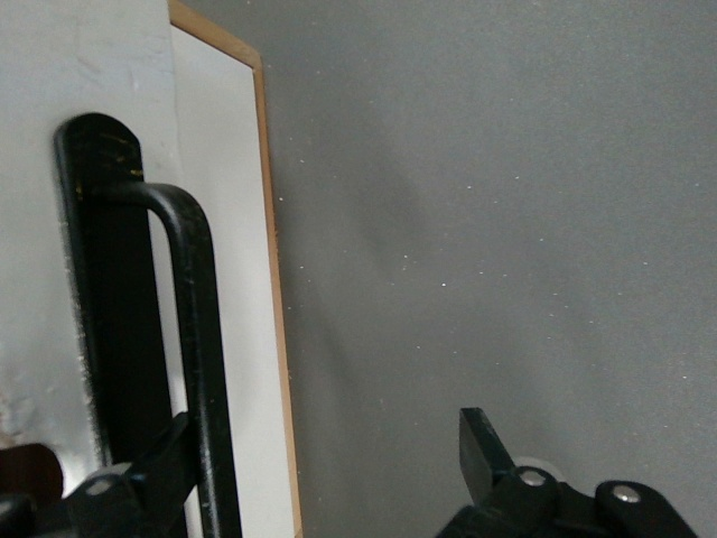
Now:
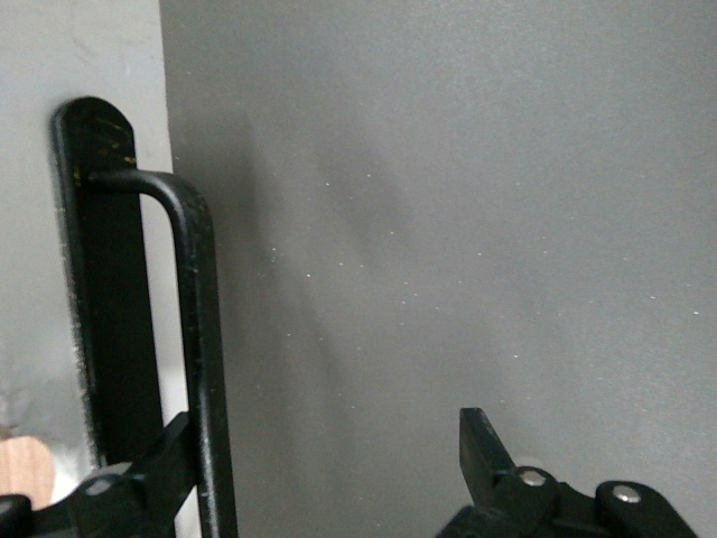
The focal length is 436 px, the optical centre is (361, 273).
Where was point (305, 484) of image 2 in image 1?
[428, 506]
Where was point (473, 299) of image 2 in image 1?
[635, 315]
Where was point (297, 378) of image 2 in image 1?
[425, 394]
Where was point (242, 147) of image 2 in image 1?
[374, 149]
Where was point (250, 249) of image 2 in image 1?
[379, 257]
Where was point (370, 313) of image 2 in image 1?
[512, 327]
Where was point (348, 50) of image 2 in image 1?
[500, 43]
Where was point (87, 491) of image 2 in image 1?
on the gripper
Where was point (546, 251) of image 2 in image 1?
out of view
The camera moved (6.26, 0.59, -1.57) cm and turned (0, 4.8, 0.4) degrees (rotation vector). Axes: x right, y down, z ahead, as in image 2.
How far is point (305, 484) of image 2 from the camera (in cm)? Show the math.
Match in image 1: (428, 506)
Lens distortion: small
Corrected for the turn = (428, 506) rotated by (0, -4.8, -0.4) degrees = (393, 503)
Shift in x = 393 - 305 = 88 px
Pixels from centre = 393 - 361 = 32 px
Depth = (focal length · move right - pixels from centre · move ahead) / shift = (436 · 6.26 - 32 · (-1.57)) / 88 = (2729.36 - (-50.24)) / 88 = 2779.6 / 88 = 31.6 cm
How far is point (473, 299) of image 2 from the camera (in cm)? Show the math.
Match in image 1: (635, 315)
Lens distortion: small
Corrected for the turn = (635, 315) rotated by (0, -4.8, -0.4) degrees = (587, 311)
Shift in x = 587 - 473 = 114 px
Pixels from centre = 587 - 361 = 226 px
Depth = (focal length · move right - pixels from centre · move ahead) / shift = (436 · 6.26 - 226 · (-1.57)) / 114 = (2729.36 - (-354.82)) / 114 = 3084.18 / 114 = 27.1 cm
